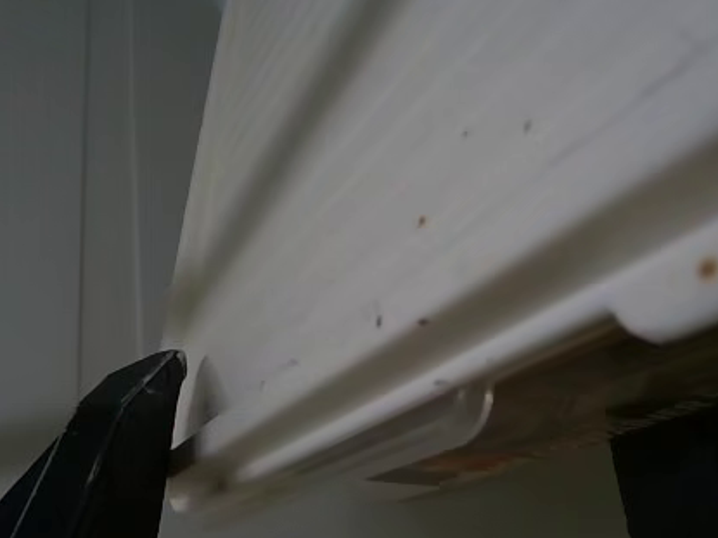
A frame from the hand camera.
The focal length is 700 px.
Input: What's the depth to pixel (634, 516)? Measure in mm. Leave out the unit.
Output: 87
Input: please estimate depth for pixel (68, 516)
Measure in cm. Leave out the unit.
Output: 6.8
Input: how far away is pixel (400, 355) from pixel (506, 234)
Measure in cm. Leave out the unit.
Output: 1.5
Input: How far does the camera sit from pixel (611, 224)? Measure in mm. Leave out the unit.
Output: 56
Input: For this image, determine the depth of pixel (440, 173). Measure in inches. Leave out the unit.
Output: 2.9
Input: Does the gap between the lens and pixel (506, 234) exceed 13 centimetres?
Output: Nope.
